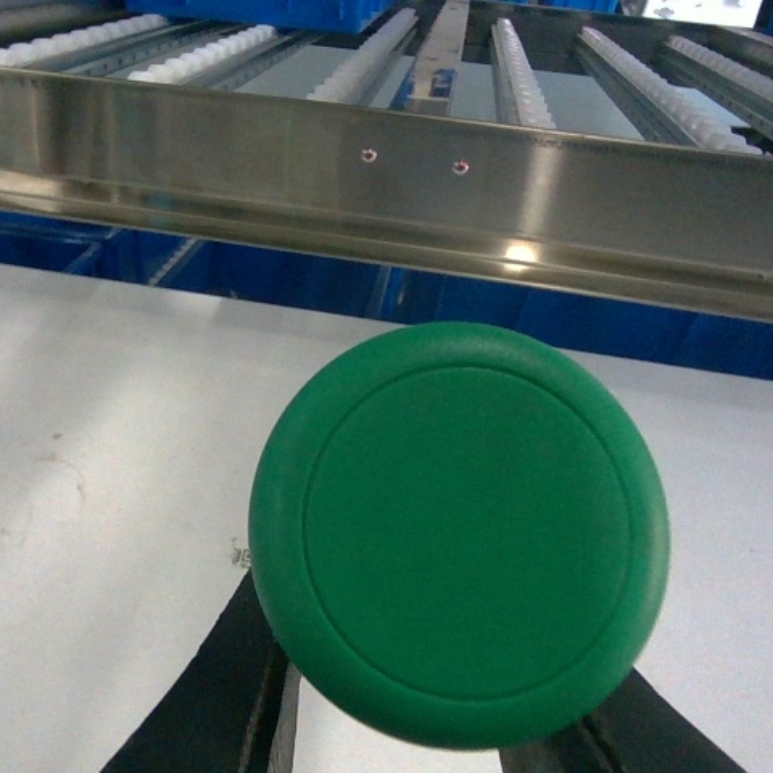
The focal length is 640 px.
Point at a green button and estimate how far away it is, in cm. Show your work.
Position in the image: (459, 533)
Edges: (248, 536), (669, 536)
Apparent size = 669 − 248 = 421 px
Real size ≈ 4.1 cm
Depth = focal length × real size / apparent size = 640 × 4.1 / 421 = 6.2 cm
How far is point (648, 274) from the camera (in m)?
0.41
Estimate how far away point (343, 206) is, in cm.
41.6
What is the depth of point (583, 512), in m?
0.06
